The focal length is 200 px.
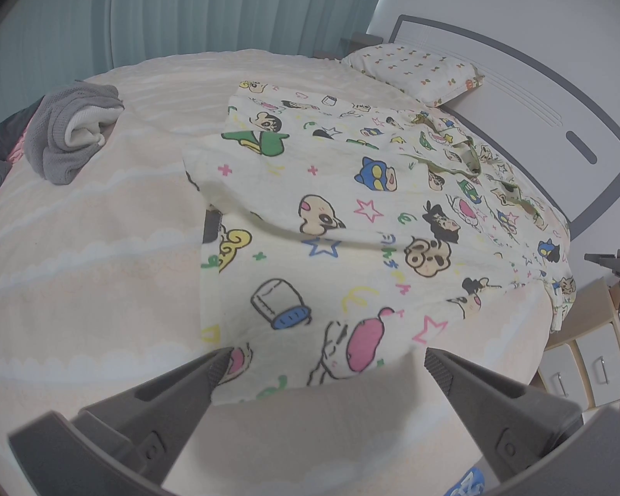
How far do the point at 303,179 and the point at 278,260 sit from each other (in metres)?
0.07

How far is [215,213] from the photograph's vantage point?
12.9cm

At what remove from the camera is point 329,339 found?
92mm

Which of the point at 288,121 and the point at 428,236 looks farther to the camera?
the point at 288,121

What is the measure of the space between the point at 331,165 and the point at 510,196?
35.7 cm

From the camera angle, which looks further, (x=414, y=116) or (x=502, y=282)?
(x=414, y=116)

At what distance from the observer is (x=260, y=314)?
0.10 meters

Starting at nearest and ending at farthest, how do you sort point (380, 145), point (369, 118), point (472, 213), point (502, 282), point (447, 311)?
point (447, 311)
point (502, 282)
point (472, 213)
point (380, 145)
point (369, 118)

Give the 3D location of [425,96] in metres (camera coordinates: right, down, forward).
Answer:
(0.438, -0.603, 0.595)

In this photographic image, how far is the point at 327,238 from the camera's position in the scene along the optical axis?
0.12 metres

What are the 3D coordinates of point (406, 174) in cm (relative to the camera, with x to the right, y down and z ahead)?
(10.4, -8.1, 19.6)

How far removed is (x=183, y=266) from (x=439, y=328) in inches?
6.30

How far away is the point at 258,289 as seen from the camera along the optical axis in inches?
4.07

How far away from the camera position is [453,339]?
0.342 feet

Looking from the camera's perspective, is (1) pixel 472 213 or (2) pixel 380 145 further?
(2) pixel 380 145

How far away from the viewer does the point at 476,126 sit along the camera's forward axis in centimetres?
64.0

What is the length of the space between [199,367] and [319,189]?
0.13m

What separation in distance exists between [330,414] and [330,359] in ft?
0.09

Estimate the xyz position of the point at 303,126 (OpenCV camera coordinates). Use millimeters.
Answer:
(-10, -147, 221)

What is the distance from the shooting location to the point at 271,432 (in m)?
0.07

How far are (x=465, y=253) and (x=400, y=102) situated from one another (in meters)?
0.58

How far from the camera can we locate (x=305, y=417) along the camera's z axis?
0.242 feet

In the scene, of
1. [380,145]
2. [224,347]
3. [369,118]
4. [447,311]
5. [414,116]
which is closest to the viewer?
[224,347]
